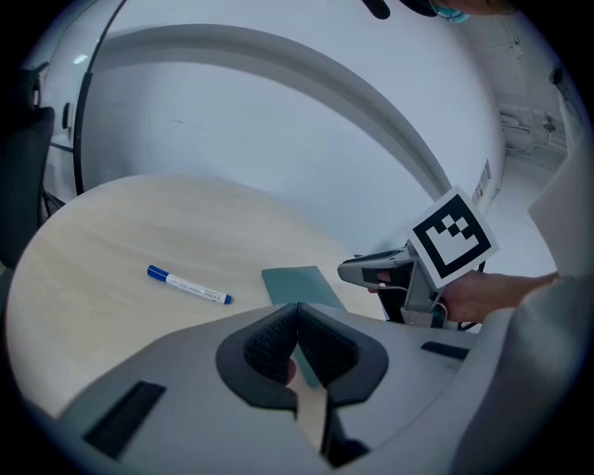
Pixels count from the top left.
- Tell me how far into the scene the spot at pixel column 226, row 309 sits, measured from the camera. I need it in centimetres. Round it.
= 19
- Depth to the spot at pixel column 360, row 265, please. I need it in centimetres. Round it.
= 17
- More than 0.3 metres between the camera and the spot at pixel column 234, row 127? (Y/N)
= Y
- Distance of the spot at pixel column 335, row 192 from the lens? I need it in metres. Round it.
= 0.84
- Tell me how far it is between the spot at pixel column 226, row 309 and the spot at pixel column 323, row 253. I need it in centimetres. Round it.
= 34
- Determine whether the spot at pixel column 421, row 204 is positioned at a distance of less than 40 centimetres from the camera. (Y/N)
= N
